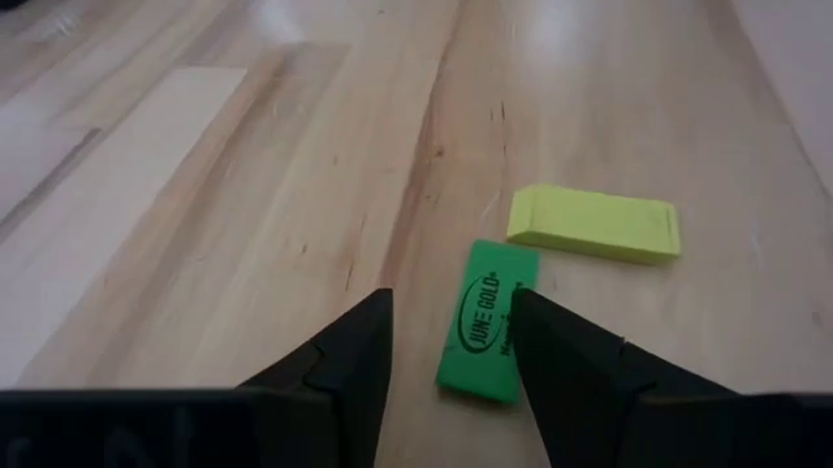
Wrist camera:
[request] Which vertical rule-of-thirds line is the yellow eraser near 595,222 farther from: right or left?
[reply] left
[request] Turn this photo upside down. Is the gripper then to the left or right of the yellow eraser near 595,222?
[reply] right
